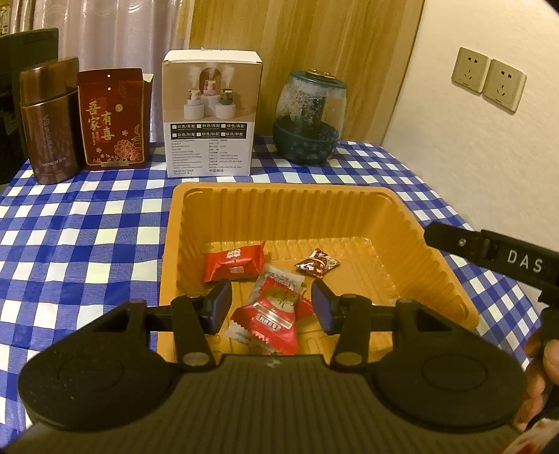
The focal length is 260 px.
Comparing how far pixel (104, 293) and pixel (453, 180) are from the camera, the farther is pixel (453, 180).
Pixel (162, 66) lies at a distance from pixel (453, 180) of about 0.563m.
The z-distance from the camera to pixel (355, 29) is 0.425m.
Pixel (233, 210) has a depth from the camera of 0.279m.
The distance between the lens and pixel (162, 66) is 0.265m.
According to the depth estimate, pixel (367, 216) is 0.324m from the camera.
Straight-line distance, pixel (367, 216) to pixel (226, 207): 0.179m.
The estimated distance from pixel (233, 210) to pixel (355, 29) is 0.476m.
